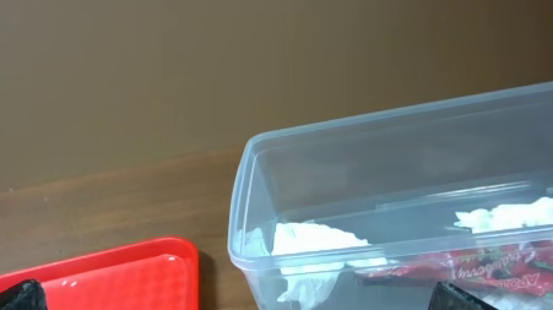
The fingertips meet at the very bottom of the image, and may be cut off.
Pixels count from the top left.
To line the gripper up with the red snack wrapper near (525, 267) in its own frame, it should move 18.8cm to the right and 10.4cm down.
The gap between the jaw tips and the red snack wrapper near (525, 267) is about 25.3cm.
